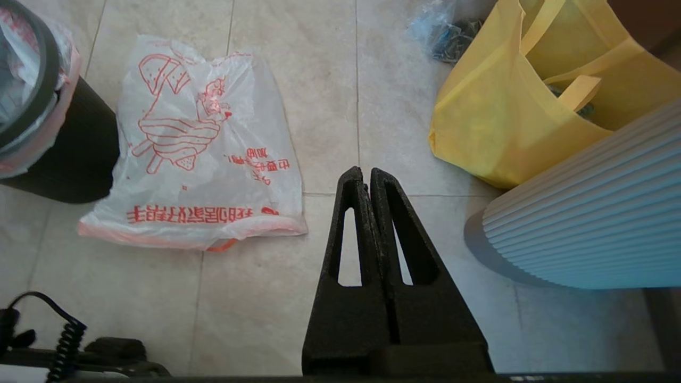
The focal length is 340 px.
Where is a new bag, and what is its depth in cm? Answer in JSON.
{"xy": [196, 154], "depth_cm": 61.1}
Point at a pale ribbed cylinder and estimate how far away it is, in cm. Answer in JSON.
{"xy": [590, 213], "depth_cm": 38.2}
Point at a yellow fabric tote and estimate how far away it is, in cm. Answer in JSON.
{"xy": [505, 106], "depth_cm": 54.0}
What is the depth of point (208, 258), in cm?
65.4
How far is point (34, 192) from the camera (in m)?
0.580
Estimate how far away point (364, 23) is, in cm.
84.8
